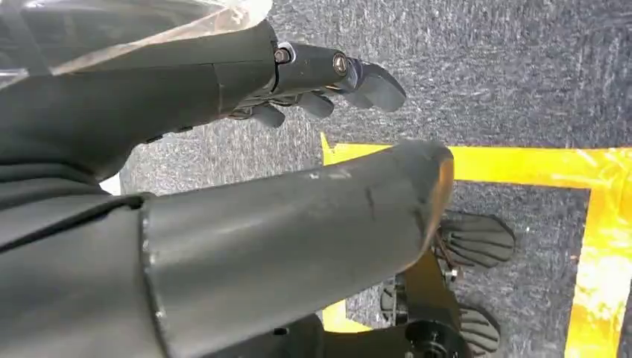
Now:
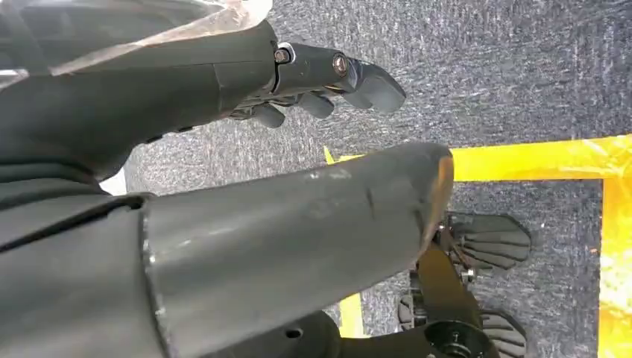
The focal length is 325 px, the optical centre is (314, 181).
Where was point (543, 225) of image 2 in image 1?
[528, 229]
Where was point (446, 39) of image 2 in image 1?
[453, 35]
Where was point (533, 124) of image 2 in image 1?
[530, 129]
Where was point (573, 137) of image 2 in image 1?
[567, 146]
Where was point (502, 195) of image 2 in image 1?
[492, 197]
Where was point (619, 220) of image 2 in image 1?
[601, 230]
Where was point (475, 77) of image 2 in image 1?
[478, 77]
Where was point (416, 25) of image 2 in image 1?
[423, 17]
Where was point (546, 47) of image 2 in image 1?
[551, 53]
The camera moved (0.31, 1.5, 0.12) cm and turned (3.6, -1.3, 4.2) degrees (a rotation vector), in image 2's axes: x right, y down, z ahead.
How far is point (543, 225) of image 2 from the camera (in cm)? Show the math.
Same point in image 1: (528, 229)
Lens distortion: small
Corrected for the turn = (528, 229) rotated by (-3.6, 1.3, -4.2) degrees = (545, 234)
Disparity in y = 234 − 225 = 9 px, too small to triangulate
Depth by eye ≈ 54.4 cm
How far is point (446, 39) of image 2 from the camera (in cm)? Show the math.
Same point in image 1: (453, 35)
Lens distortion: small
Corrected for the turn = (453, 35) rotated by (-3.6, 1.3, -4.2) degrees = (448, 48)
Disparity in y = 48 − 39 = 9 px, too small to triangulate
Depth by eye ≈ 60.5 cm
